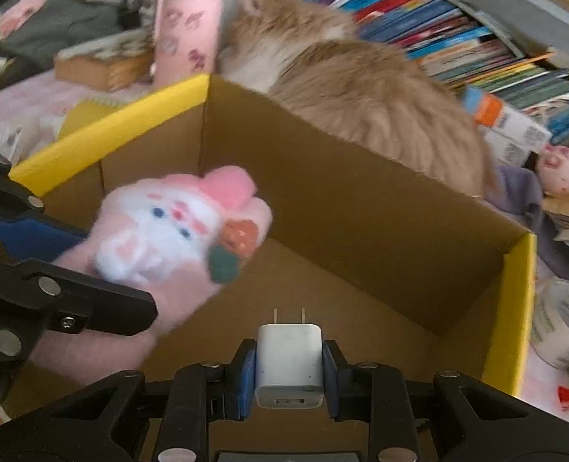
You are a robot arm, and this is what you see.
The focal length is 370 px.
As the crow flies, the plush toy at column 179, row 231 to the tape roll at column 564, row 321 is 33.6 centimetres.
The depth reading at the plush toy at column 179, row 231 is 13.8 centimetres.
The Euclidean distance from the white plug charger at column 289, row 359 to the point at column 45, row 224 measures 10.2 centimetres.
